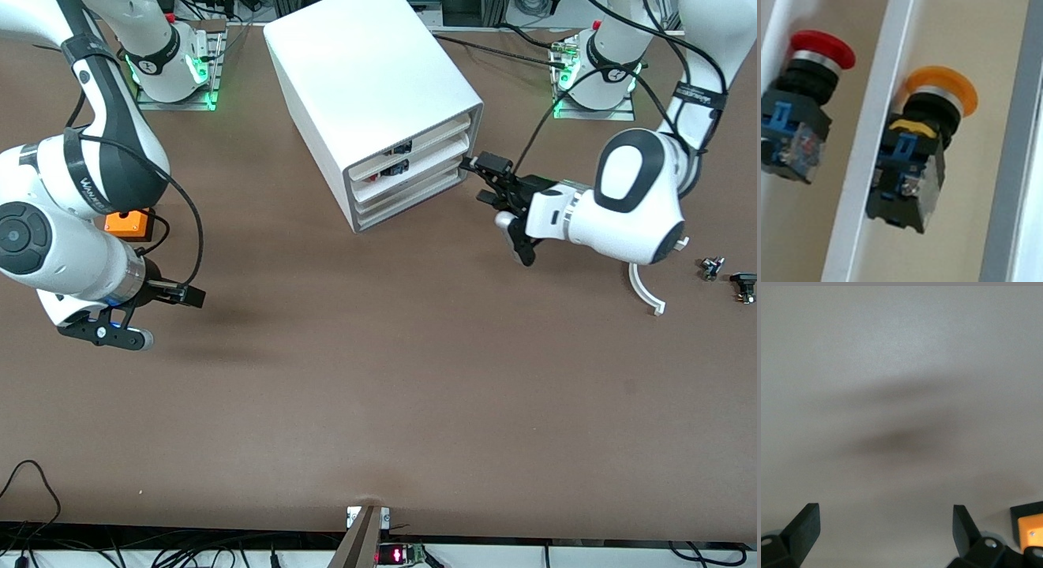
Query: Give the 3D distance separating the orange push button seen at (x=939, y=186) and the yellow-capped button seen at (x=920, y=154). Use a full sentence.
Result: The real-world distance between the orange push button seen at (x=939, y=186) and the yellow-capped button seen at (x=920, y=154) is approximately 2.7 centimeters.
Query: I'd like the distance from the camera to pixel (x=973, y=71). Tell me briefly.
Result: Along the camera's viewing axis, pixel (x=973, y=71) is 29.6 centimeters out.
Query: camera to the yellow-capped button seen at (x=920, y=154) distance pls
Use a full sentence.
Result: Seen from the camera, the yellow-capped button seen at (x=920, y=154) lies at a depth of 26.1 centimeters.
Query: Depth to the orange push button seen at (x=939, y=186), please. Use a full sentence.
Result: Judging by eye, the orange push button seen at (x=939, y=186) is 28.1 centimeters from the camera.
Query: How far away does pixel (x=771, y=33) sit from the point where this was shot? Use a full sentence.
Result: Relative to the camera, pixel (x=771, y=33) sits at a depth of 27.7 centimeters.
